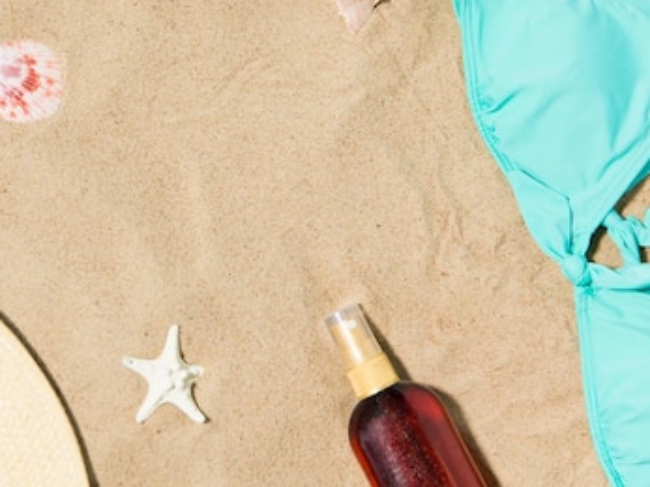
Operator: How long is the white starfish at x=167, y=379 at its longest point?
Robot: 0.051 m.
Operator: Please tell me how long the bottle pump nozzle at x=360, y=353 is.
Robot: 0.047 m.
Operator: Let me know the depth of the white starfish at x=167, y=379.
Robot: 0.674 m.
